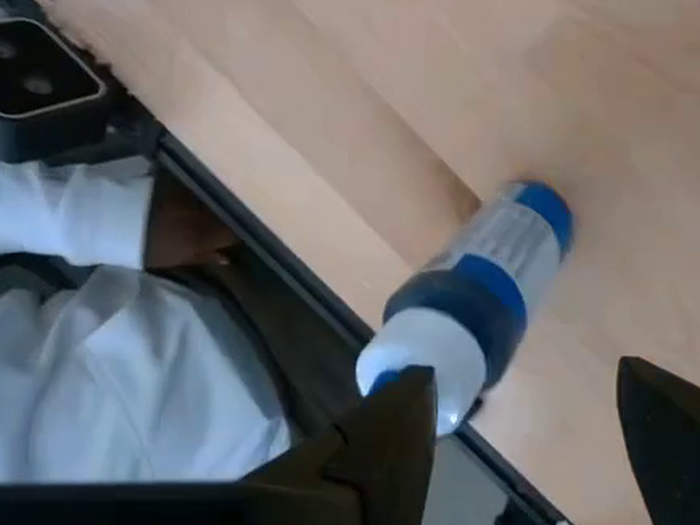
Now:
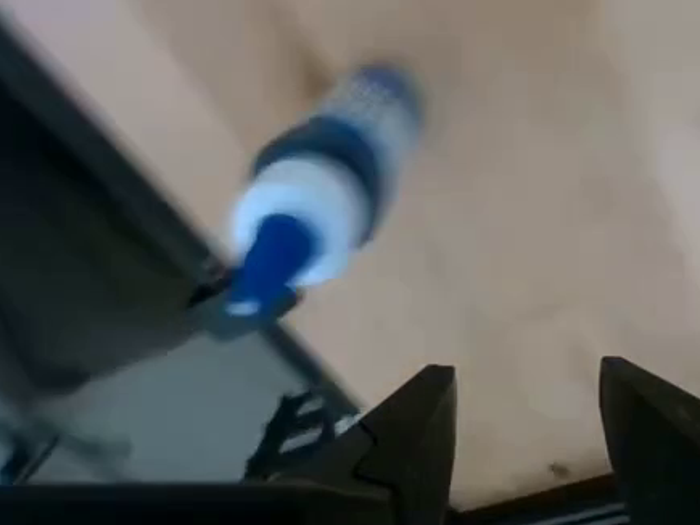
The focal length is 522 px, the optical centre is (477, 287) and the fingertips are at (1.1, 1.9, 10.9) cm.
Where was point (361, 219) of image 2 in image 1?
[482, 369]
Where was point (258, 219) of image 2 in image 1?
[377, 374]
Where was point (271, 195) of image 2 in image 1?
[384, 354]
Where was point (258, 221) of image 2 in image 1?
[377, 375]
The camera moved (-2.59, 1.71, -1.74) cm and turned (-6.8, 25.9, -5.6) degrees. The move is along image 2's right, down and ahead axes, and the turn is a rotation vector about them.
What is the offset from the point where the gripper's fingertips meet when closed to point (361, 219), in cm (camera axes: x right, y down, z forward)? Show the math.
Same point in image 1: (482, 369)
Lens distortion: small
Corrected for the turn = (482, 369) rotated by (6.8, -25.9, 5.6) degrees = (225, 298)
Shift in x = 225 - 361 = -136 px
Pixels from centre = 225 - 477 = -252 px
Depth = (focal length * move right - pixels from centre * move ahead) / shift = (522 * (-2.59) - (-252) * (-1.74)) / (-136) = (-1351.98 - 438.48) / (-136) = -1790.46 / (-136) = 13.2 cm
Right of the camera = (x - centre x) * depth / focal length = (361 - 477) * 13.2 / 522 = -2.9 cm
Down from the camera = (y - centre y) * depth / focal length = (219 - 287) * 13.2 / 522 = -1.7 cm
Offset = (right, down, depth) - fingertips = (-2.9, -1.7, 13.2) - (1.1, 1.9, 10.9) = (-4.0, -3.6, 2.3) cm
Between the fingers? no
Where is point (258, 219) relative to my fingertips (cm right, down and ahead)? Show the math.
Same point in image 1: (377, 374)
Lens distortion: small
Corrected for the turn = (377, 374) rotated by (6.8, -25.9, 5.6) degrees = (84, 297)
Shift in x = 84 - 258 = -174 px
Pixels from centre = 84 - 477 = -393 px
Depth = (focal length * move right - pixels from centre * move ahead) / shift = (522 * (-2.59) - (-393) * (-1.74)) / (-174) = (-1351.98 - 683.82) / (-174) = -2035.8 / (-174) = 11.7 cm
Right of the camera = (x - centre x) * depth / focal length = (258 - 477) * 11.7 / 522 = -4.9 cm
Down from the camera = (y - centre y) * depth / focal length = (219 - 287) * 11.7 / 522 = -1.5 cm
Offset = (right, down, depth) - fingertips = (-4.9, -1.5, 11.7) - (1.1, 1.9, 10.9) = (-6.0, -3.4, 0.8) cm
Between the fingers? no
